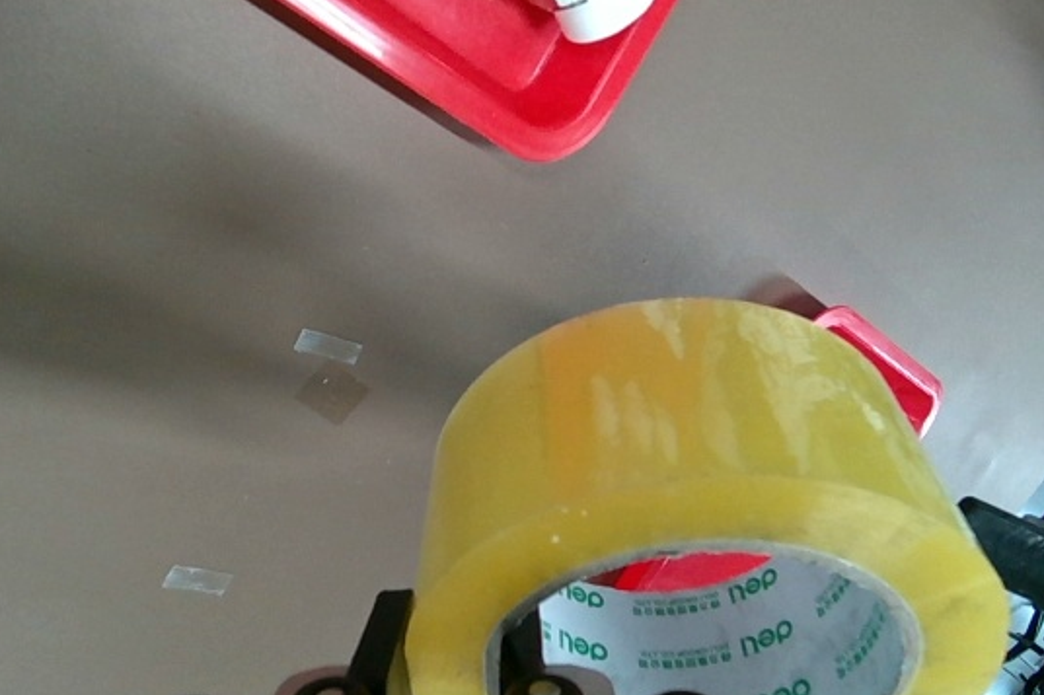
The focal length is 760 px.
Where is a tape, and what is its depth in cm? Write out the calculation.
Location: (669, 427)
Edge pixels: (428, 525), (974, 546)
Size in pixels = sqrt((974 - 428)^2 + (546 - 525)^2) = 546 px
Actual size ≈ 8.9 cm
Distance from the camera = focal length * actual size / size in pixels = 760 * 8.9 / 546 = 12.4 cm
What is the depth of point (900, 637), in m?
0.135
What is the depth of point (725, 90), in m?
0.398
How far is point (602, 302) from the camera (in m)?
0.422
